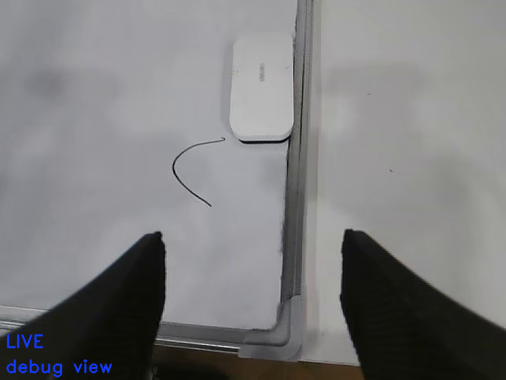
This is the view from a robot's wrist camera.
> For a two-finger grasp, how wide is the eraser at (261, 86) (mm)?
Somewhere near 62 millimeters.
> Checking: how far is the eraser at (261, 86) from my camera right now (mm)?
The camera is 390 millimeters from the eraser at (261, 86).
